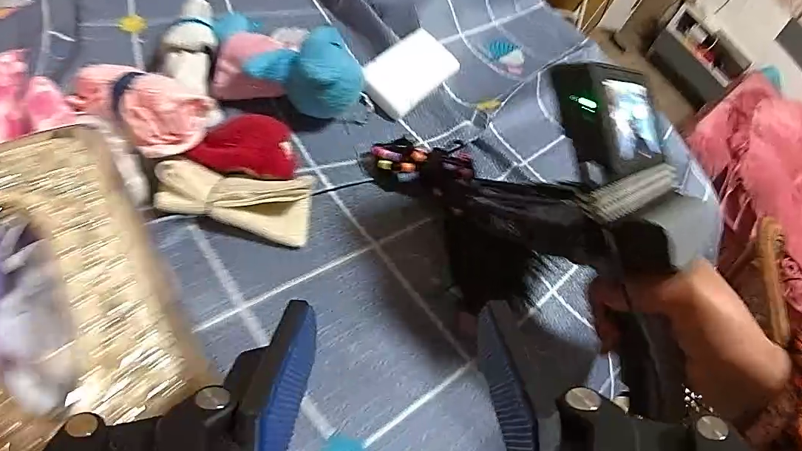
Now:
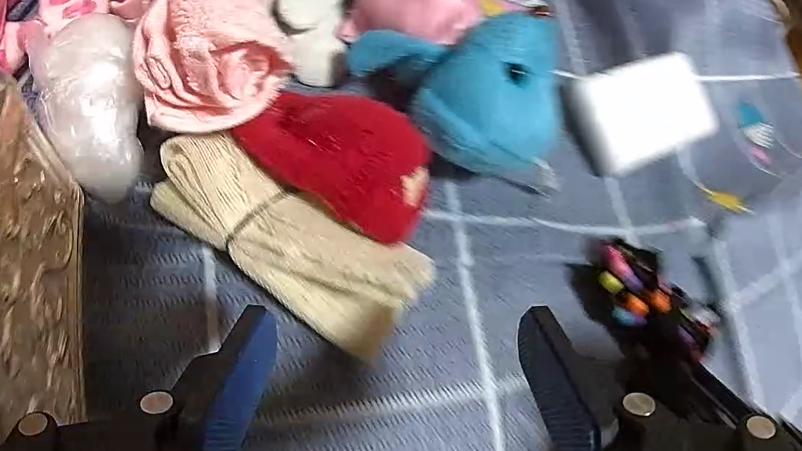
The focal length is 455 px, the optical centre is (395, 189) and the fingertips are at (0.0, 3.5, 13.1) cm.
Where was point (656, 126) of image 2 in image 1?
[416, 79]
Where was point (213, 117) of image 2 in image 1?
[180, 144]
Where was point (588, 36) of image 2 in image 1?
[357, 43]
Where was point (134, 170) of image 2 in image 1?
[144, 188]
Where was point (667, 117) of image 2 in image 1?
[423, 72]
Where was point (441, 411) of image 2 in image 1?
[353, 263]
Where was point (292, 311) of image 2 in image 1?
[251, 231]
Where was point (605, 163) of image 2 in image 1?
[392, 113]
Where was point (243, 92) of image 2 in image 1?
[191, 127]
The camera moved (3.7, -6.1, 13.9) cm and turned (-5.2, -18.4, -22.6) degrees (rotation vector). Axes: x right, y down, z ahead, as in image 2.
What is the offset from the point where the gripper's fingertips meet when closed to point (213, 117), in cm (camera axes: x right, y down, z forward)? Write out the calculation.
Same point in image 1: (180, 144)
Lens distortion: too large to triangulate
Depth by eye ~ 13.9 cm
Right of the camera ~ -6.0 cm
Down from the camera ~ -2.4 cm
From the fingertips = (right, down, depth) - fingertips = (-6.0, -2.4, 13.9) - (0.0, 3.5, 13.1) = (-6.0, -5.9, 0.8) cm
Is that point where the fingertips would close? no
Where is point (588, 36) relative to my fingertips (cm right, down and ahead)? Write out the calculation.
Same point in image 1: (357, 43)
Lens distortion: too large to triangulate
Depth by eye ~ 28.8 cm
Right of the camera ~ 13.6 cm
Down from the camera ~ -10.8 cm
From the fingertips = (right, down, depth) - fingertips = (13.6, -10.8, 28.8) - (0.0, 3.5, 13.1) = (13.6, -14.3, 15.7) cm
Is that point where the fingertips would close? no
